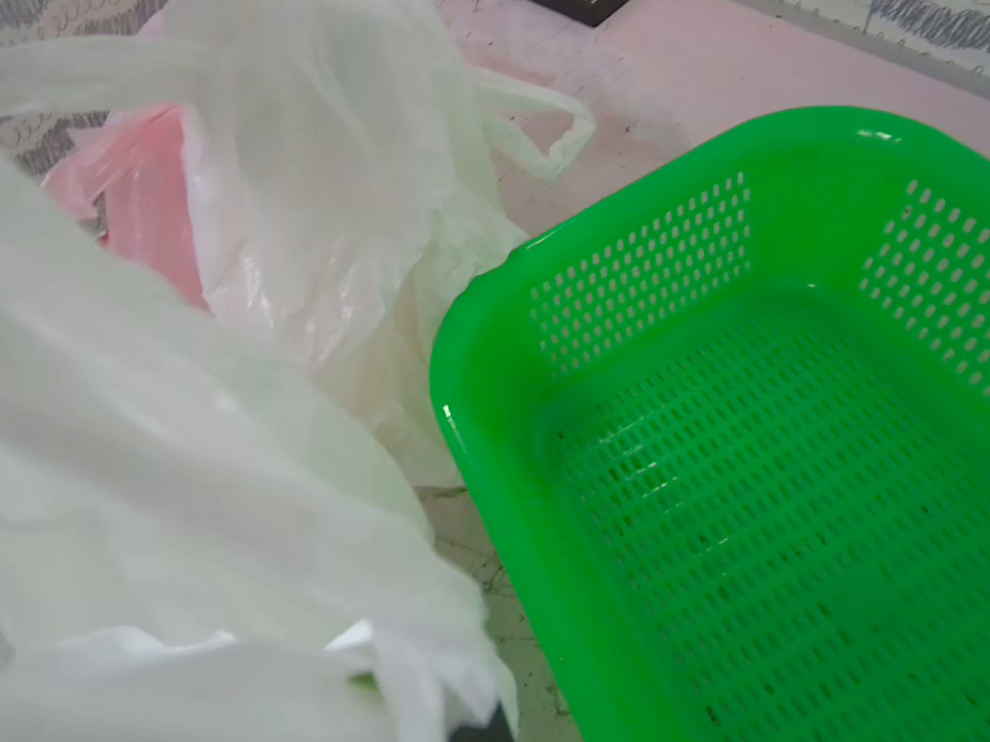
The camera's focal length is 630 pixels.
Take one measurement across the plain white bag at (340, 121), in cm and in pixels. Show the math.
Physical size ~ 16.0 cm
Edges: (203, 284), (434, 10)
Size in the image = sqrt((434 - 203)**2 + (284 - 10)**2) = 358 px
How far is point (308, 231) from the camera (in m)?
0.267
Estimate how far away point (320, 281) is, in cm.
27.6
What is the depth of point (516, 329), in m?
0.331
